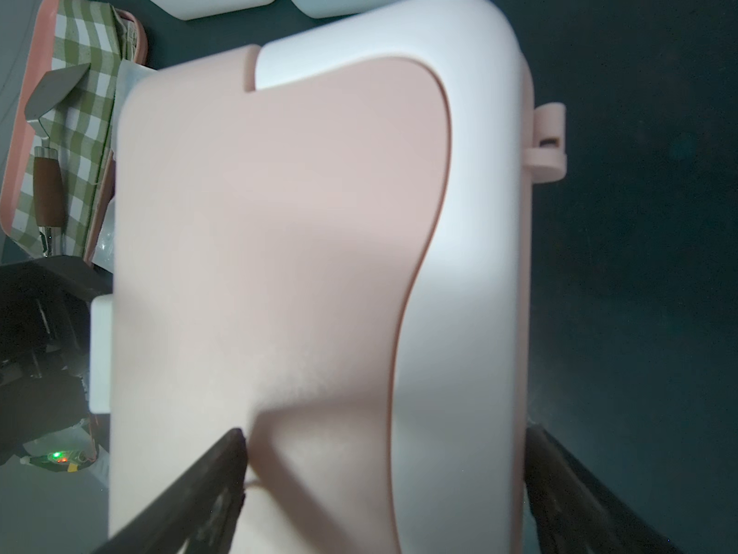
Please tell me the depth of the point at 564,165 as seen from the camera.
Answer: 7.3 cm
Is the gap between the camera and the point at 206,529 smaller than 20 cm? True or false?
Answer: True
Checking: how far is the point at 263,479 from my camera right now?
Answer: 9.5 cm
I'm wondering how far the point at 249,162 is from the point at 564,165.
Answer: 8.6 cm
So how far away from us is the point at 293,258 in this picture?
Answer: 8.8 cm
